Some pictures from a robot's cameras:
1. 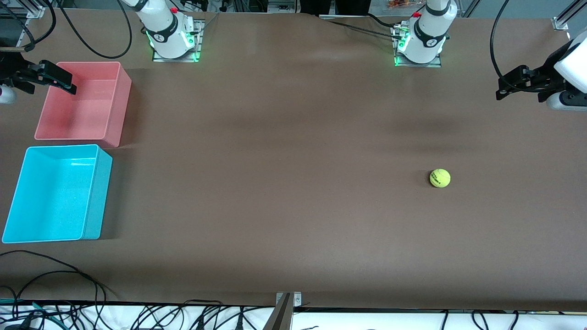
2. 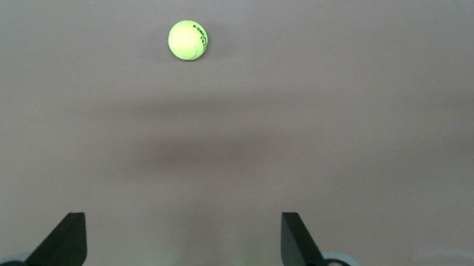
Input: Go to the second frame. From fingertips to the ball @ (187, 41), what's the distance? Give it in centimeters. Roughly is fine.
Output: About 40 centimetres
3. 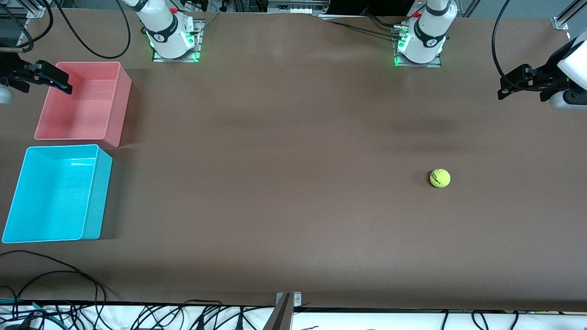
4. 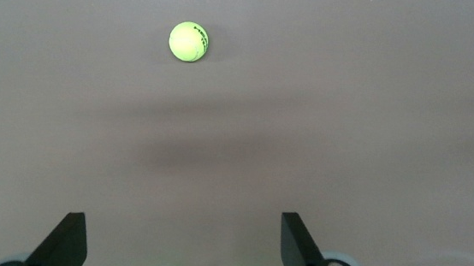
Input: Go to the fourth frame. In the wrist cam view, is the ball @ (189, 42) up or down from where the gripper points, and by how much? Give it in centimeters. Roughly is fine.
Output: Up by 11 centimetres
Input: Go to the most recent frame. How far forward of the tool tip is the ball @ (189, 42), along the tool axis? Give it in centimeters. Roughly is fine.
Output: About 38 centimetres
